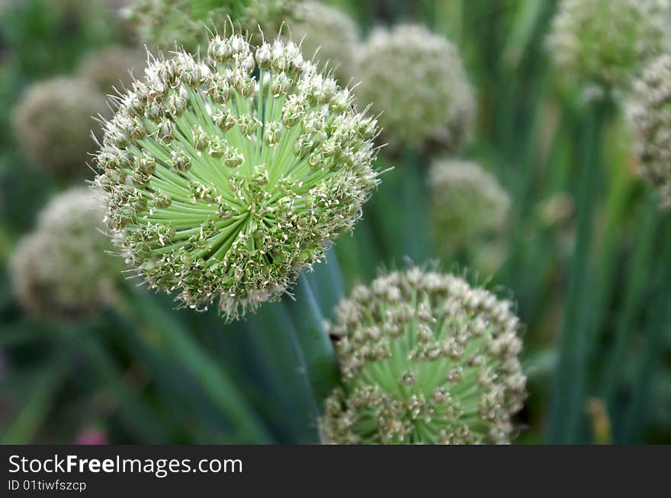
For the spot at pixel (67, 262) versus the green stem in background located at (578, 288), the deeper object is the spot at pixel (67, 262).
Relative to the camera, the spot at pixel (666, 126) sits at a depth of 379 mm.
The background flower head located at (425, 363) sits 332 mm from the camera.
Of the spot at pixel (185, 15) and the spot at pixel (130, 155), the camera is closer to the spot at pixel (130, 155).
